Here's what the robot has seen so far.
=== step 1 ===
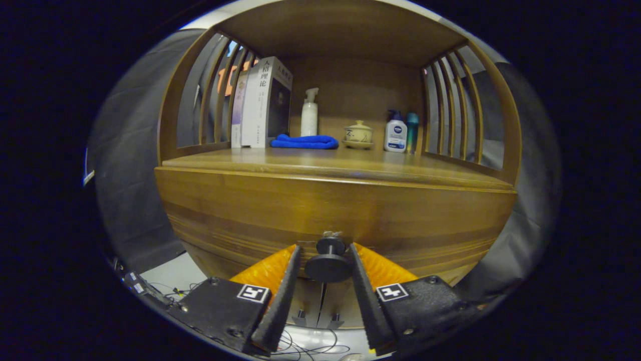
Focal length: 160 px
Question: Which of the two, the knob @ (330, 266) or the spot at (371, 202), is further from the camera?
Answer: The spot at (371, 202)

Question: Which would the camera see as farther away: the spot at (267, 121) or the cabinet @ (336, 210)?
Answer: The spot at (267, 121)

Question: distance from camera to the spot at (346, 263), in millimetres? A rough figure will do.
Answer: About 104 mm

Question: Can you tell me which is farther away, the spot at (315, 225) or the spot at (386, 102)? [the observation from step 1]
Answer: The spot at (386, 102)

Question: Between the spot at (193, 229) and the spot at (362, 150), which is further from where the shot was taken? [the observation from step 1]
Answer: The spot at (362, 150)

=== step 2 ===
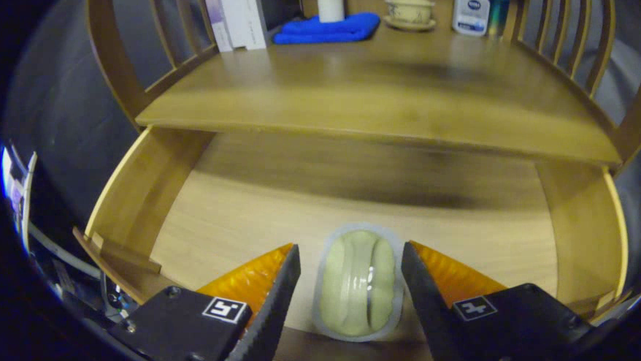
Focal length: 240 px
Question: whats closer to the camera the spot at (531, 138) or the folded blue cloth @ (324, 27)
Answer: The spot at (531, 138)

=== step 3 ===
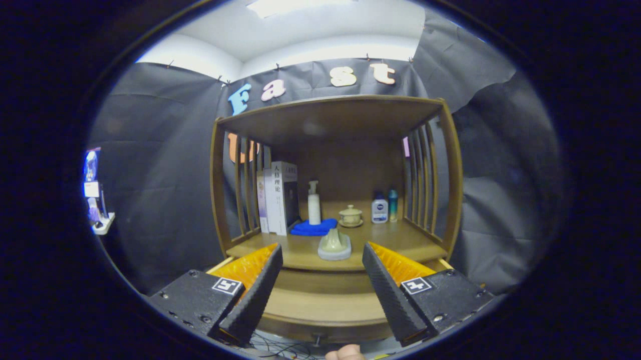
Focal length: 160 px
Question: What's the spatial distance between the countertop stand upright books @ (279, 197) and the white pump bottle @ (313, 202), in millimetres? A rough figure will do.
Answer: About 145 mm

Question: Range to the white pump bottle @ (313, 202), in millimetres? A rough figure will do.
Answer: About 585 mm

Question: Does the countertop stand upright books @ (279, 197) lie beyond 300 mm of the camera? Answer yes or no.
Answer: Yes

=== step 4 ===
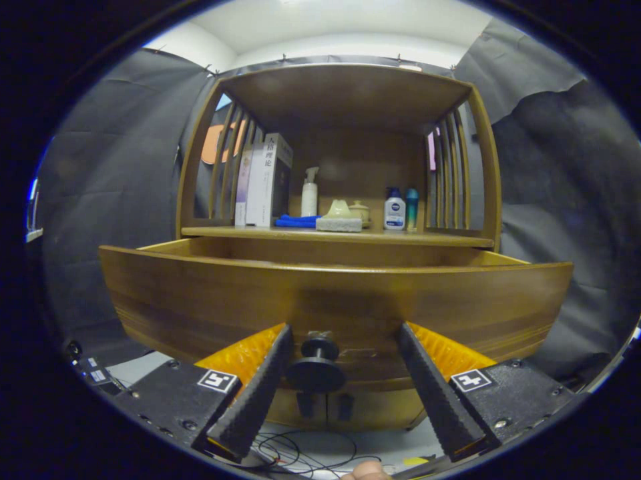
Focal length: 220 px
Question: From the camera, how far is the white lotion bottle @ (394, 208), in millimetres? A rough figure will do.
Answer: About 579 mm

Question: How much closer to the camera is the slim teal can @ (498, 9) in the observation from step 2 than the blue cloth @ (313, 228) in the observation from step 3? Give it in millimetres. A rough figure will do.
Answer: 302 mm

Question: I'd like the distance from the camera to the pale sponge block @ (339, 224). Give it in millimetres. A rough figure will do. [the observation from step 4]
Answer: About 322 mm

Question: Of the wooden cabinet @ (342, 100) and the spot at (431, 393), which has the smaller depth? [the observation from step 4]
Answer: The spot at (431, 393)

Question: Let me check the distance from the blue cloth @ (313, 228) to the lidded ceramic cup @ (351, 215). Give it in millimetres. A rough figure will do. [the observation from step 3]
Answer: About 135 mm

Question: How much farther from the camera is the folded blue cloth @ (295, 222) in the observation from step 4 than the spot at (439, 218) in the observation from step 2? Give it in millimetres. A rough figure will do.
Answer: 270 mm

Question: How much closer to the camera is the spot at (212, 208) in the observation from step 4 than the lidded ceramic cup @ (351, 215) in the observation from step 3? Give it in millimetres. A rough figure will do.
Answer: 111 mm

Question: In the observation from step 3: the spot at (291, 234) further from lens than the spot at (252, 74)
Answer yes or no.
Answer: No

